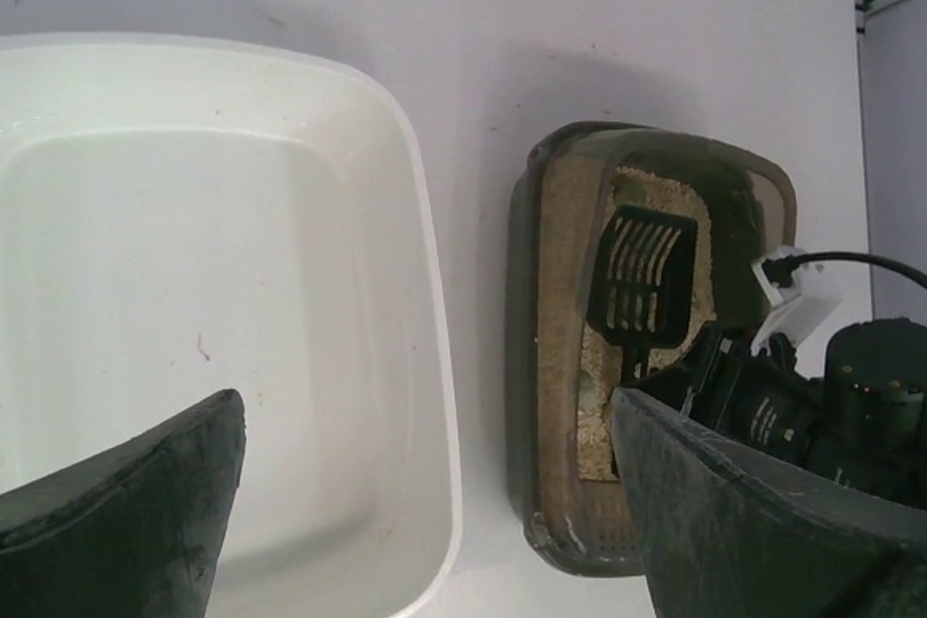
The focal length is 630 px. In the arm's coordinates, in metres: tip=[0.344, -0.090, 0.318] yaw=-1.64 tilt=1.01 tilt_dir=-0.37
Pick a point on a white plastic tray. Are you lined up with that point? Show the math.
White plastic tray: pixel (165, 221)
Where the gripper would land, going straight down: (240, 385)
Offset right in the picture ≈ -0.050 m
Offset up in the picture ≈ 0.107 m
Picture right, in the arm's axes = (cos(yaw), sin(yaw)) = (cos(-1.64), sin(-1.64)) = (-0.069, -0.998)
Picture up, in the arm's axes = (-sin(yaw), cos(yaw)) = (0.998, -0.069)
Move = offset right * picture right + offset up * picture up = -0.050 * (-0.069, -0.998) + 0.107 * (0.998, -0.069) = (0.110, 0.043) m
Goal = tip + move = (0.344, -0.090) + (0.110, 0.043) = (0.454, -0.047) m
Distance to move = sqrt(0.110^2 + 0.043^2) = 0.118 m
Lined up (within 0.02 m)? 0.118 >= 0.02, so no
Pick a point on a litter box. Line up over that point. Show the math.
Litter box: pixel (588, 167)
Where the gripper would land, going straight down: (240, 385)
Offset right in the picture ≈ 0.220 m
Offset up in the picture ≈ 0.152 m
Picture right, in the arm's axes = (cos(yaw), sin(yaw)) = (cos(-1.64), sin(-1.64)) = (-0.069, -0.998)
Picture up, in the arm's axes = (-sin(yaw), cos(yaw)) = (0.998, -0.069)
Move = offset right * picture right + offset up * picture up = 0.220 * (-0.069, -0.998) + 0.152 * (0.998, -0.069) = (0.137, -0.230) m
Goal = tip + move = (0.344, -0.090) + (0.137, -0.230) = (0.481, -0.320) m
Distance to move = sqrt(0.137^2 + (-0.230)^2) = 0.268 m
Lined up before moving (within 0.02 m)? 0.268 >= 0.02, so no
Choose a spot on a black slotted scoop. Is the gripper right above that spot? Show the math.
Black slotted scoop: pixel (642, 285)
Where the gripper would land, going straight down: (240, 385)
Offset right in the picture ≈ 0.329 m
Offset up in the picture ≈ 0.082 m
Picture right, in the arm's axes = (cos(yaw), sin(yaw)) = (cos(-1.64), sin(-1.64)) = (-0.069, -0.998)
Picture up, in the arm's axes = (-sin(yaw), cos(yaw)) = (0.998, -0.069)
Move = offset right * picture right + offset up * picture up = 0.329 * (-0.069, -0.998) + 0.082 * (0.998, -0.069) = (0.059, -0.334) m
Goal = tip + move = (0.344, -0.090) + (0.059, -0.334) = (0.403, -0.424) m
Distance to move = sqrt(0.059^2 + (-0.334)^2) = 0.339 m
Lined up (within 0.02 m)? 0.339 >= 0.02, so no
